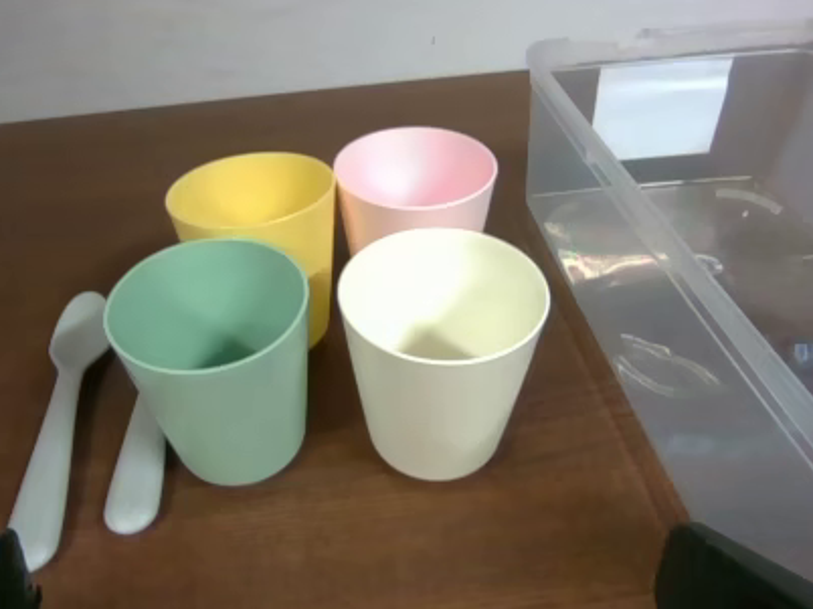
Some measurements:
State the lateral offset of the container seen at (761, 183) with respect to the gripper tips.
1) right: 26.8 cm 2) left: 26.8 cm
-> 1)
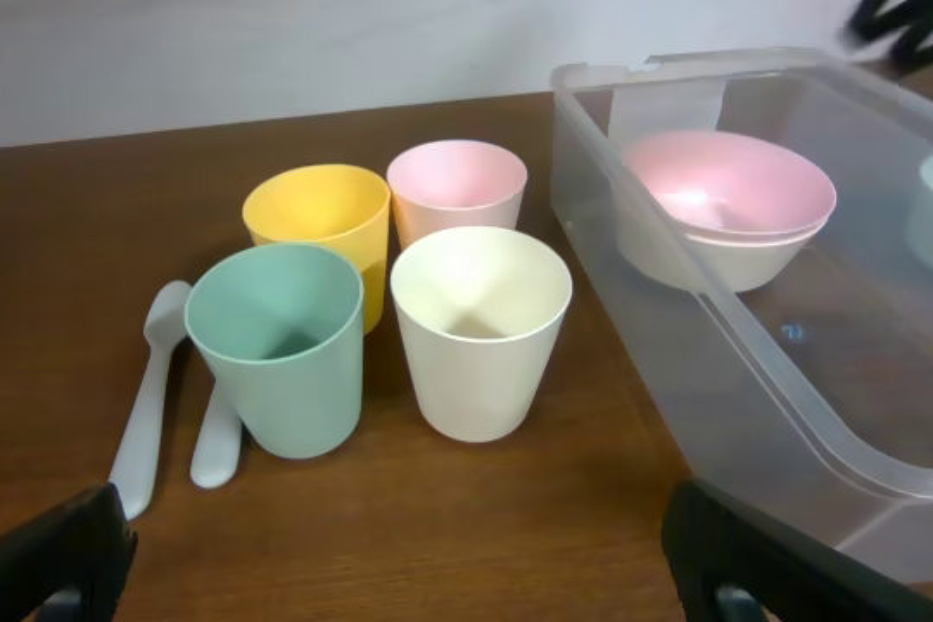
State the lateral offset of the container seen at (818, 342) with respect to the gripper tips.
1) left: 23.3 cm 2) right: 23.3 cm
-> 2)
